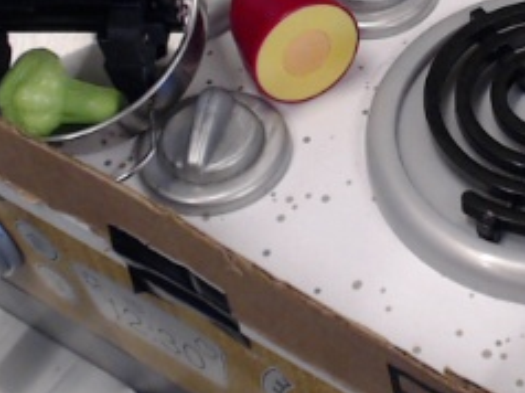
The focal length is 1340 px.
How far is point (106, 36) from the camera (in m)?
0.431
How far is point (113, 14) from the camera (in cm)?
43.1
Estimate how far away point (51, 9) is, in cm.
43.9
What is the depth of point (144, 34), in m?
0.435
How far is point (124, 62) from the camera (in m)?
0.440
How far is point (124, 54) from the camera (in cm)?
43.5
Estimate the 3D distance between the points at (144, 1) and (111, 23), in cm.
1.3
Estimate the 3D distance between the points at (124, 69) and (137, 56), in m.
0.011
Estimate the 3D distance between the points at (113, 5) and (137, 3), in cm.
0.8
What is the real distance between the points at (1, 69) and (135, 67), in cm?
6.9
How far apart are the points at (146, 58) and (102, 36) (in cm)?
1.6
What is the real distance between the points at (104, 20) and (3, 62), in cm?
7.0
